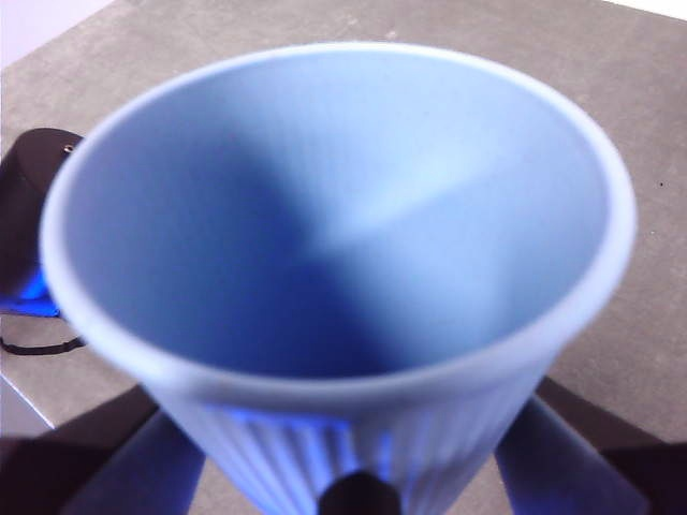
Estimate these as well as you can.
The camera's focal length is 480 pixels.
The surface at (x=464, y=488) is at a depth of 5cm.
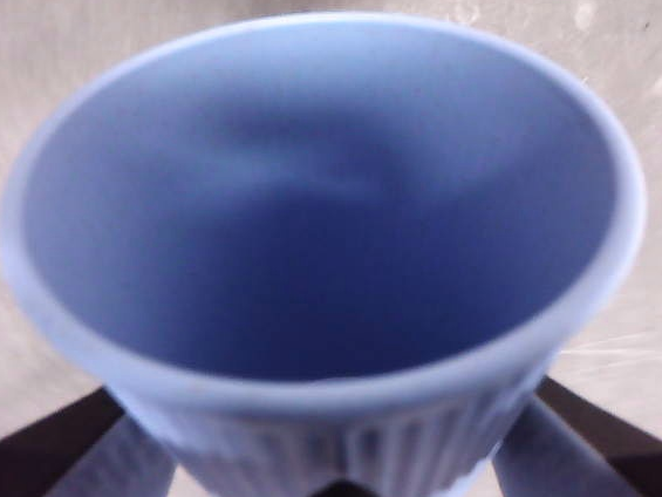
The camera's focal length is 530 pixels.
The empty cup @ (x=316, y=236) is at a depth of 14cm.
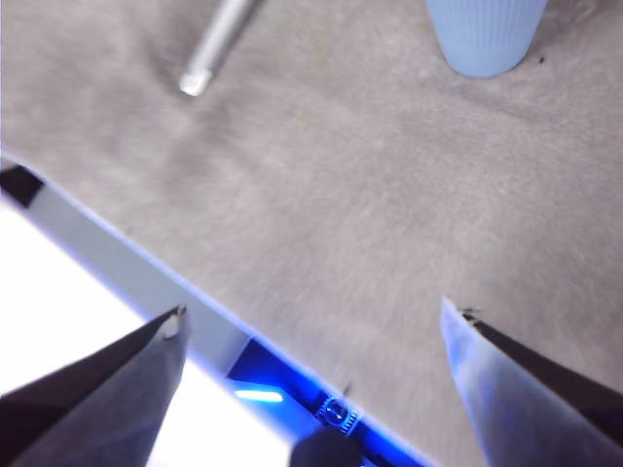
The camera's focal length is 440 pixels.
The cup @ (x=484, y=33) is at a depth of 24cm.
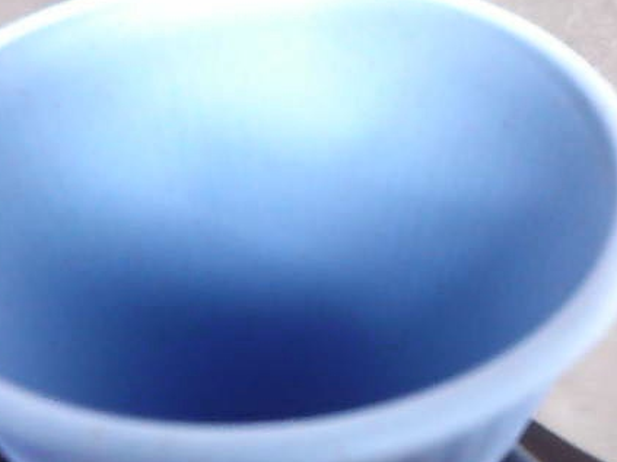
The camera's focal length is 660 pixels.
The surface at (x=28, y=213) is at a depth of 10cm.
